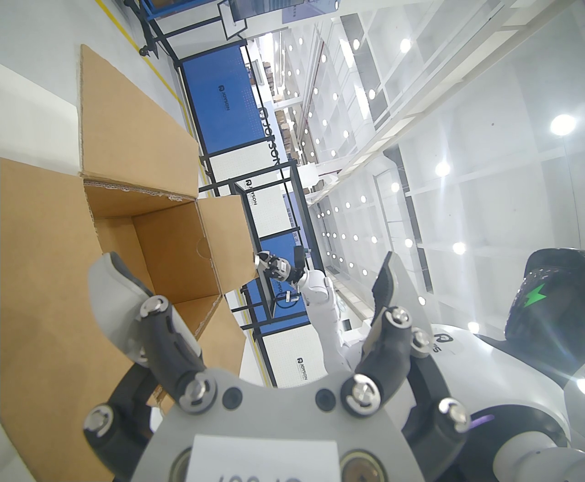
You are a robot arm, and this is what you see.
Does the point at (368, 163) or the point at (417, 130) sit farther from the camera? The point at (368, 163)
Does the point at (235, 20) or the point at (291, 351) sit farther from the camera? The point at (291, 351)
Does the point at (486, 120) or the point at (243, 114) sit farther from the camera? The point at (486, 120)
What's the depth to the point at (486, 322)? 4.02 metres
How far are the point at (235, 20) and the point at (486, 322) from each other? 6.20 metres
